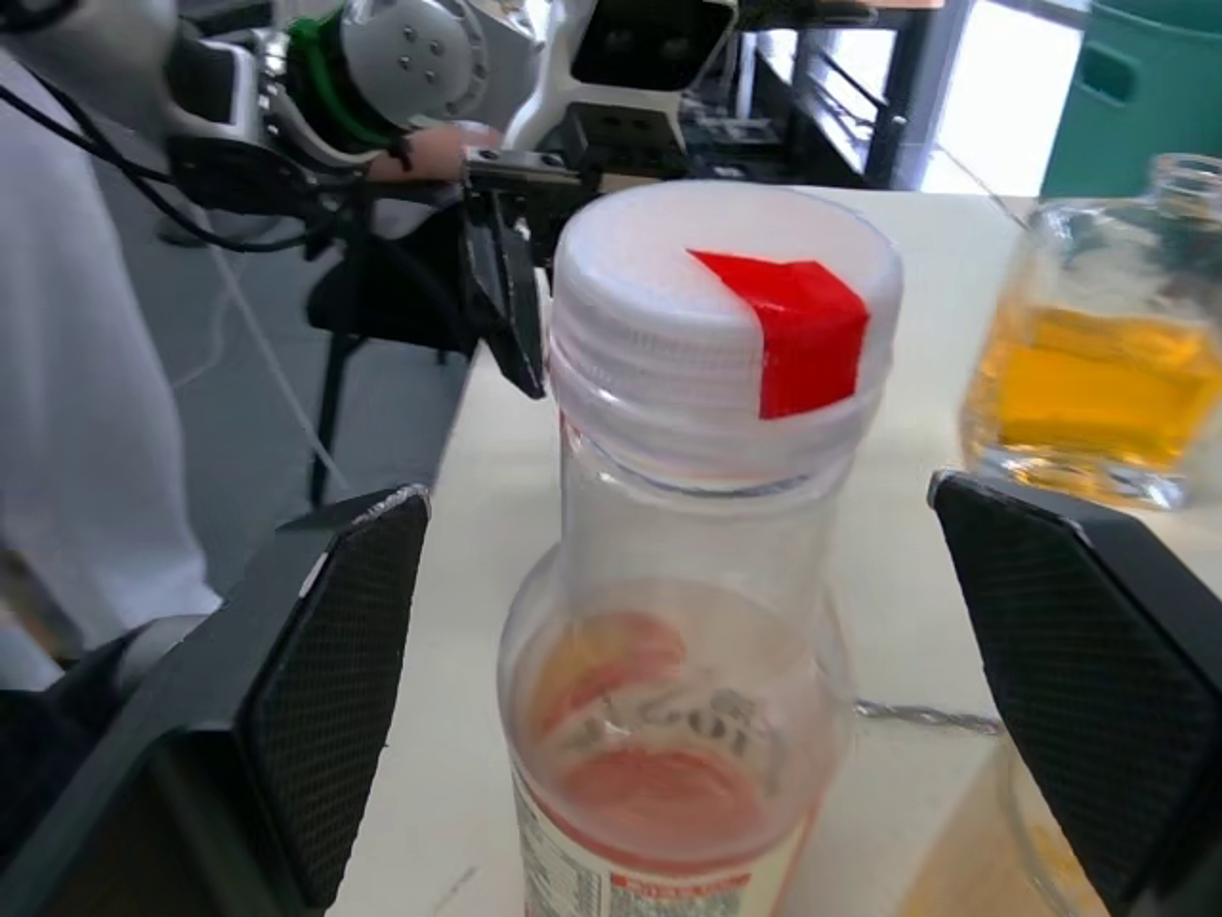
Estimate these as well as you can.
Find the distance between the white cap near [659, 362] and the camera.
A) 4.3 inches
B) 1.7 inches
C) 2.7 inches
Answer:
C)
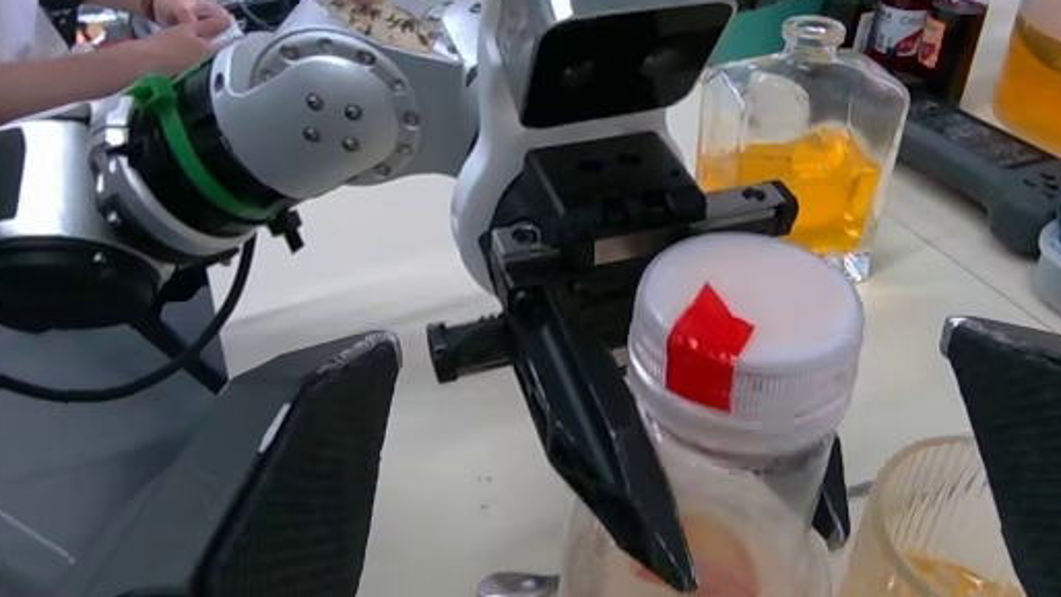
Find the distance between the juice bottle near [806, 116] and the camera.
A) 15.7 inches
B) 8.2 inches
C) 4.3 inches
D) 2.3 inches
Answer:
A)
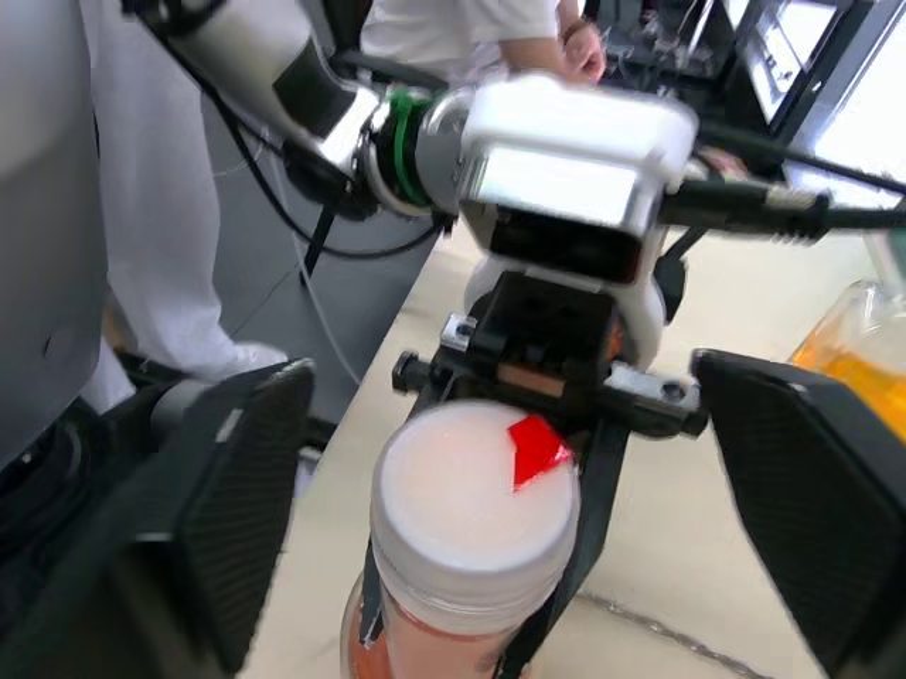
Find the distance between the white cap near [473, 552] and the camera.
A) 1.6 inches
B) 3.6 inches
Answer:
B)
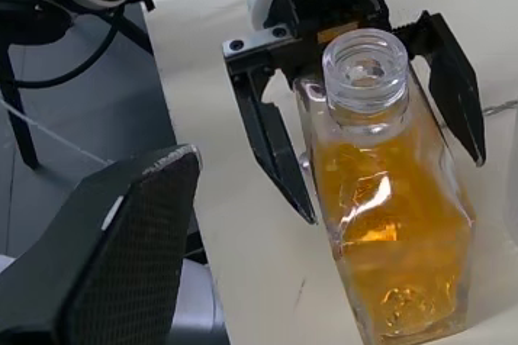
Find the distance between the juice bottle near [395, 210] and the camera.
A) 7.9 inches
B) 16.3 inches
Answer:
A)
